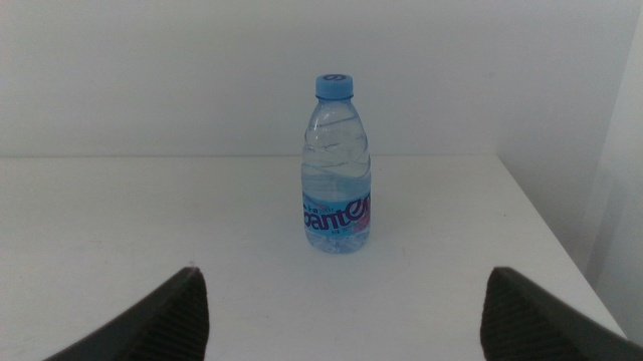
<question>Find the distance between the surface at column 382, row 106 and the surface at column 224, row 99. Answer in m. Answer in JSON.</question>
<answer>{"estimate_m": 0.215}</answer>
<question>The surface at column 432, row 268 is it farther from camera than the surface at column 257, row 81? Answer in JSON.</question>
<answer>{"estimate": false}</answer>
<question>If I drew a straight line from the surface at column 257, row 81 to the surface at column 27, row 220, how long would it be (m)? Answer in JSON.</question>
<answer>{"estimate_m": 0.317}</answer>
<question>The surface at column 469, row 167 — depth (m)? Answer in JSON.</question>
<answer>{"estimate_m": 0.618}</answer>
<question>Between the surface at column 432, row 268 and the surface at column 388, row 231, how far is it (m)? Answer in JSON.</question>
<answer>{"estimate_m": 0.072}</answer>
